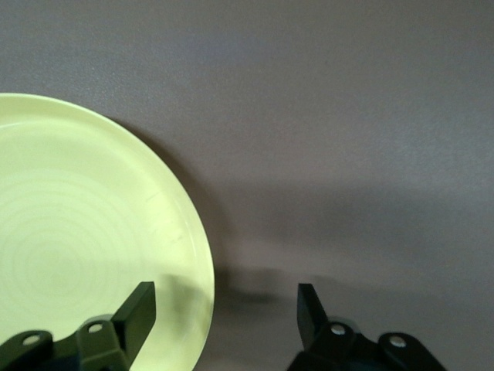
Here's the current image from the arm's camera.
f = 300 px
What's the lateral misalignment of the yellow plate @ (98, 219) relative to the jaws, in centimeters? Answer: 7.0 cm left, roughly.
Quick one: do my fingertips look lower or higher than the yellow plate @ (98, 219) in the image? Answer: In the image, the fingertips appear lower than the yellow plate @ (98, 219).
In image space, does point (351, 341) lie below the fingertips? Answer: Yes.
